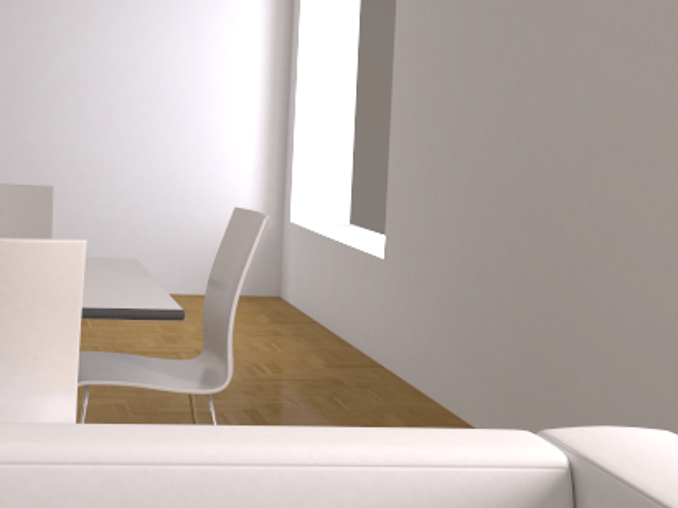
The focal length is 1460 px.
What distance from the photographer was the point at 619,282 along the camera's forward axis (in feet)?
15.2

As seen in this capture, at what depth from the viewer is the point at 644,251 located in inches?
176

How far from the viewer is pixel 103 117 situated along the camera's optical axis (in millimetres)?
9451

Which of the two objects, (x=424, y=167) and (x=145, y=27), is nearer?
(x=424, y=167)

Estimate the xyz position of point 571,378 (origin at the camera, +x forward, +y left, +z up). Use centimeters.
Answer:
(501, -78, -41)

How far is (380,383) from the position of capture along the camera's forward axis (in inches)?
269

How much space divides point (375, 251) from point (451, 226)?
4.80 ft

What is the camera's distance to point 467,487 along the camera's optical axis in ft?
5.35

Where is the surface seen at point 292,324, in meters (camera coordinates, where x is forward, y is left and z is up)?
(8.59, 0.27, -0.41)

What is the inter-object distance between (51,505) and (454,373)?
477 centimetres

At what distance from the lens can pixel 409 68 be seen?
22.8 ft

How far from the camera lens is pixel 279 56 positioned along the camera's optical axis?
31.8 feet

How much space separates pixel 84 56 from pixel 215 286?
17.5ft

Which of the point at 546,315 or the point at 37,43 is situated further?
the point at 37,43

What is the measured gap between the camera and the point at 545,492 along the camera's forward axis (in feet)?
5.42

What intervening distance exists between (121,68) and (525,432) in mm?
7982

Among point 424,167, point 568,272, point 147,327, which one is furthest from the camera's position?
point 147,327

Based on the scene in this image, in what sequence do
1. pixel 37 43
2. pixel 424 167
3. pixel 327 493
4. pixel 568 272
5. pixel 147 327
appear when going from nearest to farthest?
1. pixel 327 493
2. pixel 568 272
3. pixel 424 167
4. pixel 147 327
5. pixel 37 43

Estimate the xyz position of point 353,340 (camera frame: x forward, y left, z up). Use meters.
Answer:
(7.88, -0.08, -0.46)

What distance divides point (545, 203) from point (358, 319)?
2.66 metres

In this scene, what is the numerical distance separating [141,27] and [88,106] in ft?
2.04

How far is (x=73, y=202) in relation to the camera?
31.0 ft

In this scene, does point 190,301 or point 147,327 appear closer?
point 147,327
